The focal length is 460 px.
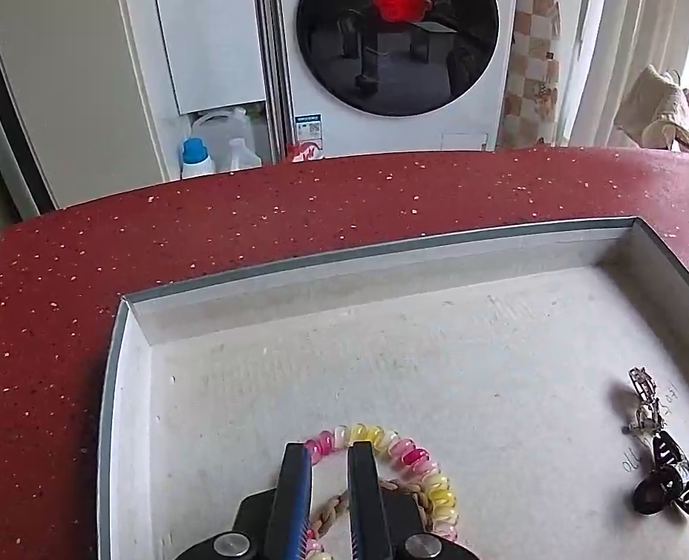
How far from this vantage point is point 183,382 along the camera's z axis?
7.88 inches

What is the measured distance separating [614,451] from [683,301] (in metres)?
0.10

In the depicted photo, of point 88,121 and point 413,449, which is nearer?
point 413,449

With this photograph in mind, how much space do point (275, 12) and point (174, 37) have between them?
32.1cm

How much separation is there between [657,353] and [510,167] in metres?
0.19

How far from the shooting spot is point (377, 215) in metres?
0.29

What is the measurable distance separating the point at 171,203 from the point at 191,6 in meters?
0.84

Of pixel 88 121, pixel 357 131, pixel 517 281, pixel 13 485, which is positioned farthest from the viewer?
pixel 357 131

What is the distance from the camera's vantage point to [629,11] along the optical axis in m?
0.82

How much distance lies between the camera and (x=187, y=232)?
11.31 inches

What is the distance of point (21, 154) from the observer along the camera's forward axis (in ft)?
2.40

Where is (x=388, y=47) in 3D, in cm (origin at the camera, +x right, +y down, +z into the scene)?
(10.9, -57.2, 101.7)

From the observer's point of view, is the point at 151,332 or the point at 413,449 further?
the point at 151,332

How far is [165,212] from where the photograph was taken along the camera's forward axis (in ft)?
1.00

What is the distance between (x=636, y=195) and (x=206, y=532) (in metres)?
0.38

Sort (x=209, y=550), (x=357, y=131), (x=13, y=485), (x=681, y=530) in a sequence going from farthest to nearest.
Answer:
(x=357, y=131) > (x=13, y=485) > (x=681, y=530) > (x=209, y=550)

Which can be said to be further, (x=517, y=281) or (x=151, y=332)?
(x=517, y=281)

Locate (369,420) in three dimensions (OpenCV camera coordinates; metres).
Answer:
(0.011, 0.058, 0.185)

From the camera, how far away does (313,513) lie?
5.97 inches

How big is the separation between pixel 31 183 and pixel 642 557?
1060 mm

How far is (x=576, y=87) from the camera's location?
47.11 inches

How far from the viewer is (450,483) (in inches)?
6.38

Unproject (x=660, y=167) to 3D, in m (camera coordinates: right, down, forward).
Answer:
(0.304, -0.119, 0.359)
